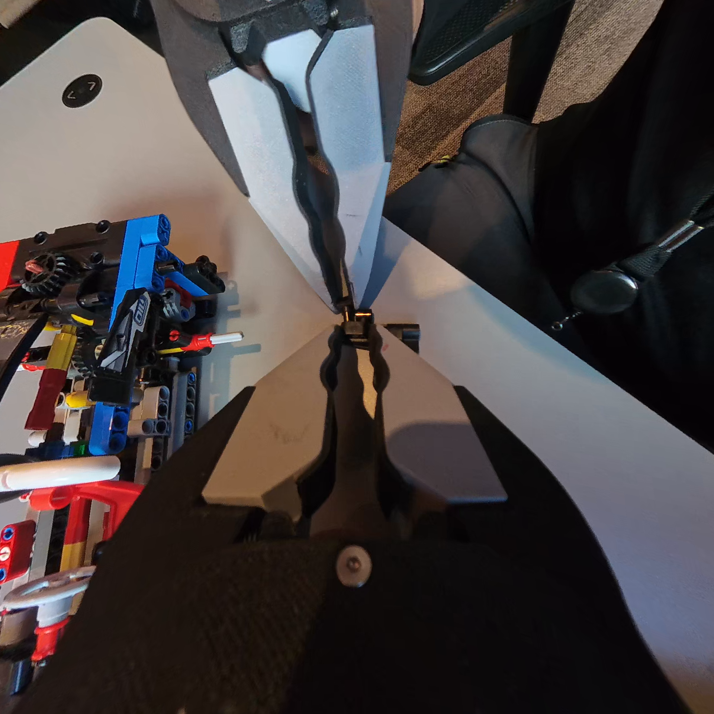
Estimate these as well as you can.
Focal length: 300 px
Of the spot at (308,683) and the white table @ (502,367), which sits deeper in the scene? -> the white table @ (502,367)
If I'm looking through this camera, how far away is the round black disc @ (81,90) in cm? -> 23.9 centimeters
which of the black badge reel @ (602,291) and the lego model @ (116,347) does the camera see from farther away -> the black badge reel
Guess how far the spot at (360,218) is from the lens. I need it in cm. -> 12.6 centimeters
Which has the larger distance to the camera, the spot at (215,369) or the spot at (193,52)? -> the spot at (215,369)
For the spot at (677,77) and the spot at (100,180), whose distance to the camera is larger? -> the spot at (100,180)
Between the round black disc @ (81,90) and the white table @ (502,367), what's the distance in cm? -> 37.5 centimeters
the depth at the spot at (437,286) in cm? -> 15.9 centimeters
